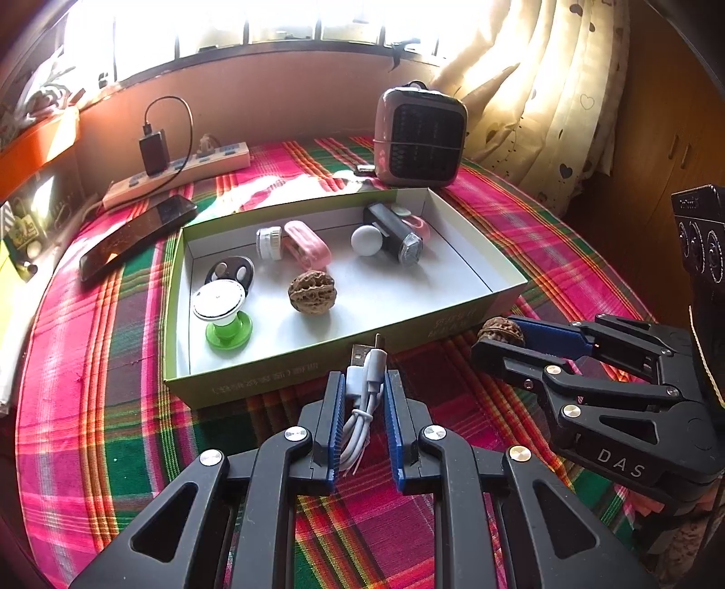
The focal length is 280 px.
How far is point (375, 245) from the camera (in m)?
0.228
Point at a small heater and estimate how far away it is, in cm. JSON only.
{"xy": [419, 123], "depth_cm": 27.6}
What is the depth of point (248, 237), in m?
0.227
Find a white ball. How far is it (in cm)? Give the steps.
Location: (366, 240)
Opposite edges: (350, 240), (382, 240)
Apparent size = 382 - 350 = 32 px
True size ≈ 2.6 cm
Distance from the camera = focal length * true size / apparent size = 280 * 2.6 / 32 = 22.8 cm
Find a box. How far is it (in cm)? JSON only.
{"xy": [461, 283], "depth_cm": 22.6}
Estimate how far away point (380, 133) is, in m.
0.290
